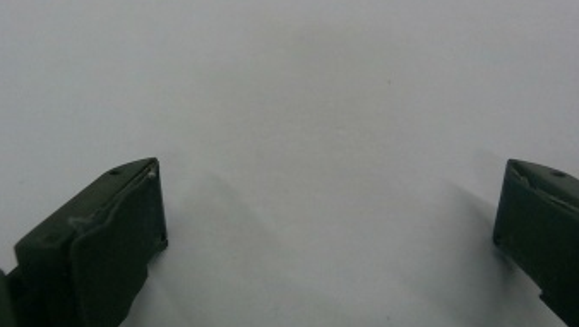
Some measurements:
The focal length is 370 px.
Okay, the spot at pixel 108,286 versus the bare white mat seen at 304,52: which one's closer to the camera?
That's the spot at pixel 108,286.

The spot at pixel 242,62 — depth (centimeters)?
About 12.6 centimeters.

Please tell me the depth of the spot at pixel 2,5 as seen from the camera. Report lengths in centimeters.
Somewhere near 14.0 centimeters.

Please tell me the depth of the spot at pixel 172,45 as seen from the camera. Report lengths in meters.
Close to 0.130 meters.

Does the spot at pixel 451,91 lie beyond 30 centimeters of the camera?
No

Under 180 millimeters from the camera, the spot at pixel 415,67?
Yes

